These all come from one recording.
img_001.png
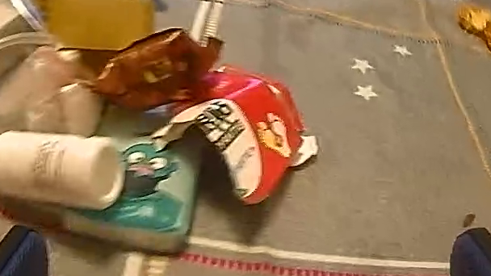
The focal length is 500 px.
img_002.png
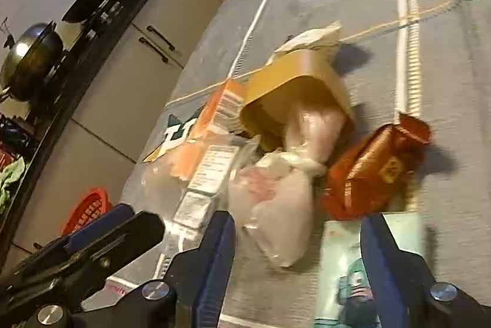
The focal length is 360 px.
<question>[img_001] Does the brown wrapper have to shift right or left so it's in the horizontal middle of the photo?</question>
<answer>Right.</answer>
